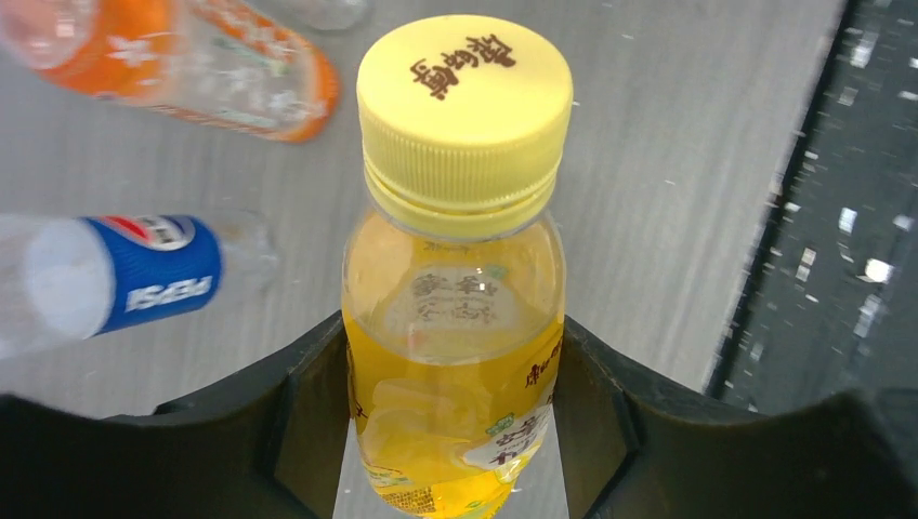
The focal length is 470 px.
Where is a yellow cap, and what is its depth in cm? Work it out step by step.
Location: (463, 78)
Endpoints: (362, 127), (566, 127)
Size in the image = 566 − 362 = 204 px
Real size ≈ 2.7 cm
Distance from the camera = focal length × real size / size in the image = 470 × 2.7 / 204 = 6.2 cm
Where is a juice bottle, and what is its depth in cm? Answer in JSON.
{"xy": [454, 296], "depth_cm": 8.4}
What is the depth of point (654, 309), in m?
0.30
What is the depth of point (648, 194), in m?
0.29
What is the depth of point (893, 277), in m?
0.27
